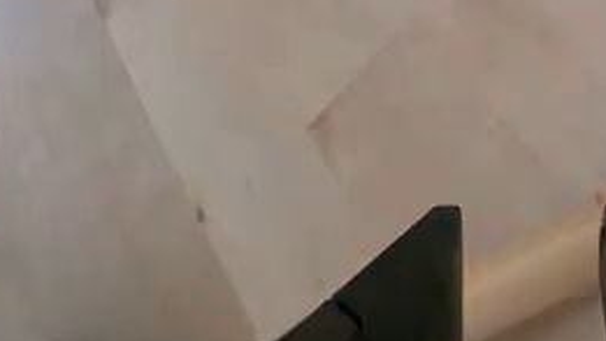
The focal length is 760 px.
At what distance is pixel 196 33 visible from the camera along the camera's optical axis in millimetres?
258

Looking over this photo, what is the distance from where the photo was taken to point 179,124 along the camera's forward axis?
10.06 inches

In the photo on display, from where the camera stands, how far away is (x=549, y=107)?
6.82 inches

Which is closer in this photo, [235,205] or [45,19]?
[235,205]

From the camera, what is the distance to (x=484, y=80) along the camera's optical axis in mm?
186

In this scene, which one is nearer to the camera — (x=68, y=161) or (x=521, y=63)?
(x=521, y=63)

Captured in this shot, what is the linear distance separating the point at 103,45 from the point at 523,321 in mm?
189

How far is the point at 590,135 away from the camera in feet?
0.543

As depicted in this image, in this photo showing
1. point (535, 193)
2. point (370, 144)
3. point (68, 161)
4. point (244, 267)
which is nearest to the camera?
point (535, 193)

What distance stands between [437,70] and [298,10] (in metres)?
0.056

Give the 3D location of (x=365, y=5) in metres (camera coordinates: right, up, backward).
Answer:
(0.018, 0.047, -0.214)

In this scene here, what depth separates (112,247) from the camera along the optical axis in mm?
266

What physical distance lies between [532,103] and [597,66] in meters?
0.018

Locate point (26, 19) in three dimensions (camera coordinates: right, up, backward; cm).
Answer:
(-10.8, 6.1, -32.4)

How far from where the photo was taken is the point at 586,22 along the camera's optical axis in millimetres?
170

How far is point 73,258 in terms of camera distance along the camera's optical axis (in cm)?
27.8

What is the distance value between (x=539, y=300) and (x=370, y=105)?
2.93 inches

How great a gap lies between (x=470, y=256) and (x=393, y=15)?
71mm

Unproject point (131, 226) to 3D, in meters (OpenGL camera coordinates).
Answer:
(-0.054, -0.017, -0.263)

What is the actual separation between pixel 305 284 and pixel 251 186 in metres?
0.036

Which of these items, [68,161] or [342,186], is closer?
[342,186]

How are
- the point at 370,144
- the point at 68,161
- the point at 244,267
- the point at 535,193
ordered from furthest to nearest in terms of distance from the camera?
the point at 68,161, the point at 244,267, the point at 370,144, the point at 535,193

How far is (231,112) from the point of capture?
242 millimetres
